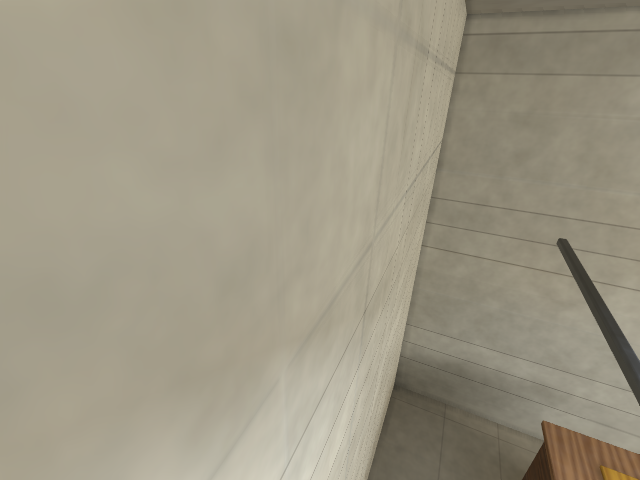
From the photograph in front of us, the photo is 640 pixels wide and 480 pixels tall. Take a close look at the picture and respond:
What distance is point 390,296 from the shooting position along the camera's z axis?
124.7 cm

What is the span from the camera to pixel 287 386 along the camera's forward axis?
400 millimetres

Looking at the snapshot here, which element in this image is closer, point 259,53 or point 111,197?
point 111,197

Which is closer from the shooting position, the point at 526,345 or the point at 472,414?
the point at 526,345

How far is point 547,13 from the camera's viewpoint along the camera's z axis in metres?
1.65

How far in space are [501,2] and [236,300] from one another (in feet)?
6.57

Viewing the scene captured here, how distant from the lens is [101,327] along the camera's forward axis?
0.15 m

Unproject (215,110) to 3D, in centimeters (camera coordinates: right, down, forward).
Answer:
(-6.4, -7.9, 18.9)

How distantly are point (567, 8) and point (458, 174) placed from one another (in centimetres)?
97.1

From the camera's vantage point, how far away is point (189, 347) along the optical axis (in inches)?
8.38

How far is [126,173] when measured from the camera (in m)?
0.15

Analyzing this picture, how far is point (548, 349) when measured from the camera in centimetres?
236.8

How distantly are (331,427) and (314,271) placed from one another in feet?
1.64

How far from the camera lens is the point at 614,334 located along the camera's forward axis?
0.70 metres

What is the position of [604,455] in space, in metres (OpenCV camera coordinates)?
(1.578, 1.196, 1.725)

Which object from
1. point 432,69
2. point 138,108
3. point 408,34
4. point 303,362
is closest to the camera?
point 138,108

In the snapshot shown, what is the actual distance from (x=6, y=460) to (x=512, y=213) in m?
2.45

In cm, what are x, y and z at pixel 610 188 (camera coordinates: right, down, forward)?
(171.1, -30.3, 183.1)

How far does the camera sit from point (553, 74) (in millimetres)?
1736

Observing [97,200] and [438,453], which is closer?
[97,200]

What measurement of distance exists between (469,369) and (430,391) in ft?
1.63

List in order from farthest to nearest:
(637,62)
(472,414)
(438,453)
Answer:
1. (472,414)
2. (438,453)
3. (637,62)

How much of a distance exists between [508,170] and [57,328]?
2351 millimetres
